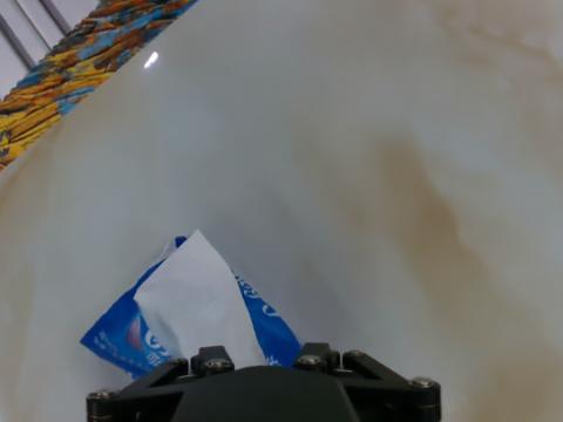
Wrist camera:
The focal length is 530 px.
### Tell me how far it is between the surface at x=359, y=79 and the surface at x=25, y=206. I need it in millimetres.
267

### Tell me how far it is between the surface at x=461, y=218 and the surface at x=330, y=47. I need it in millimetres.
151

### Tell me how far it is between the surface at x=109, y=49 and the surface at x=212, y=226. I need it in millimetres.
159

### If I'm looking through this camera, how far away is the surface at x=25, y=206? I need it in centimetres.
40.1

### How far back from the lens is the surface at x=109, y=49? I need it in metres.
0.405

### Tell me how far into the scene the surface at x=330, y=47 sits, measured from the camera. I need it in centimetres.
38.1

